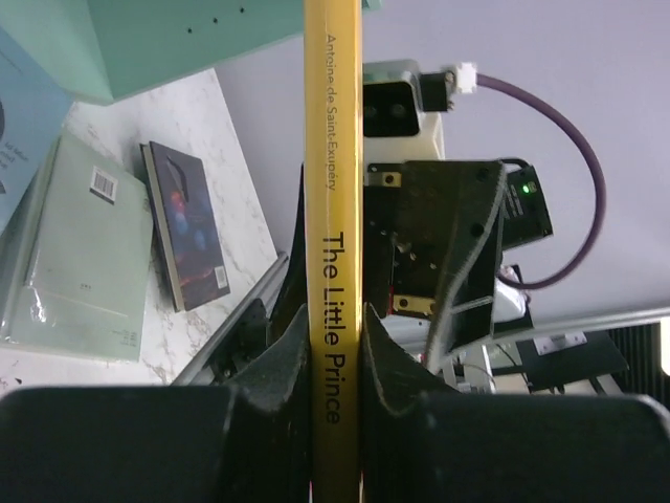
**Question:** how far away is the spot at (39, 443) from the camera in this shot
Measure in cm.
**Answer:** 3.1 centimetres.

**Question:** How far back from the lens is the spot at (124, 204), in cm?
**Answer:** 46.6 centimetres.

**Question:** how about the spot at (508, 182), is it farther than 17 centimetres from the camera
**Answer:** Yes.

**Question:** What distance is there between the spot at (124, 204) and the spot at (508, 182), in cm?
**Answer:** 40.7 centimetres.

